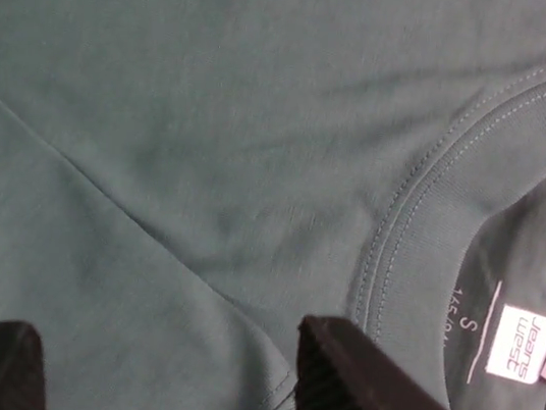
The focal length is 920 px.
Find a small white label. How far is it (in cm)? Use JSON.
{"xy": [525, 331], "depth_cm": 25.4}
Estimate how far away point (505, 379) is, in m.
0.253
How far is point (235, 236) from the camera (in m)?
0.271
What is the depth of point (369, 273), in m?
0.258
